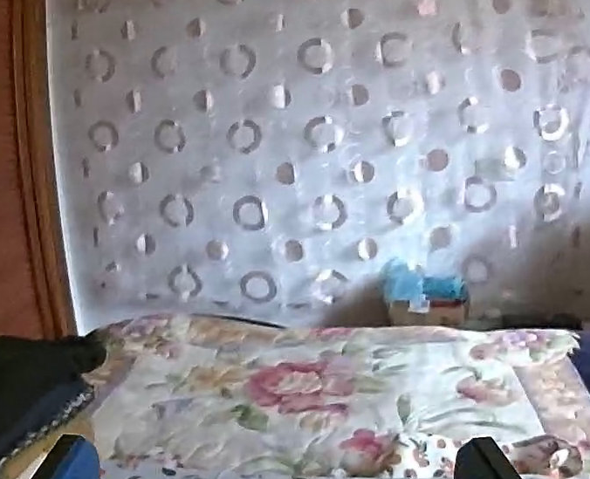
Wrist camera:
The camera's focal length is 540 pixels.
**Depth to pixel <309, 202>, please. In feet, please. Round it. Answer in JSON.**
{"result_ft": 7}

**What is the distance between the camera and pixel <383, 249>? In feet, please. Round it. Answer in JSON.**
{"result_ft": 7}

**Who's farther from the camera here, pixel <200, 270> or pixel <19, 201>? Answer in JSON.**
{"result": "pixel <200, 270>"}

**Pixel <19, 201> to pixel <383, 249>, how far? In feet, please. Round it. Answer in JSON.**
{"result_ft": 5}

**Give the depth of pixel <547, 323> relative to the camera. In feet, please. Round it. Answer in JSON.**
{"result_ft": 7}

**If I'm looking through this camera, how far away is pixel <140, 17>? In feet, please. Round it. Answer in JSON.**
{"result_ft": 7}

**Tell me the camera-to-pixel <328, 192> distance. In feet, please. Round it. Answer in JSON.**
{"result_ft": 7}

